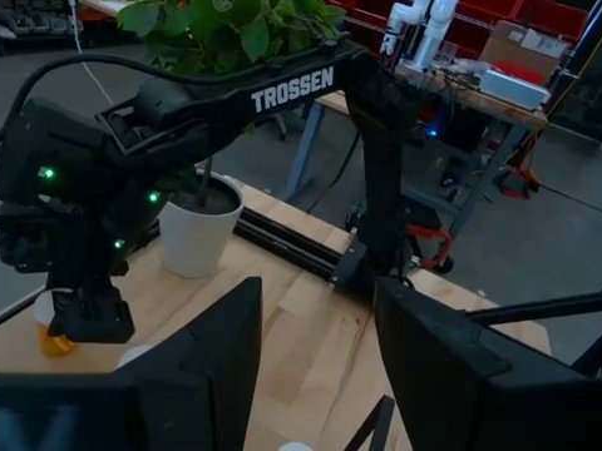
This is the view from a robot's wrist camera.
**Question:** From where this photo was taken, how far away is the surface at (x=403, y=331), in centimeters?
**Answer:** 8.8 centimeters

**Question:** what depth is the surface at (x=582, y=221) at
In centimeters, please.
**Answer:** 398.5 centimeters

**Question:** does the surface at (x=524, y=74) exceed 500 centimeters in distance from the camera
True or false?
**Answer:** false

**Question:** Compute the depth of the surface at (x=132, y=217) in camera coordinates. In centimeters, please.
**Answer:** 34.0 centimeters

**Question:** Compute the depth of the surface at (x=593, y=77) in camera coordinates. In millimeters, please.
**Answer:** 5367 millimeters

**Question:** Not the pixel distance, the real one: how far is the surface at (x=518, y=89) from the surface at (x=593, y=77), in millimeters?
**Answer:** 4280 millimeters

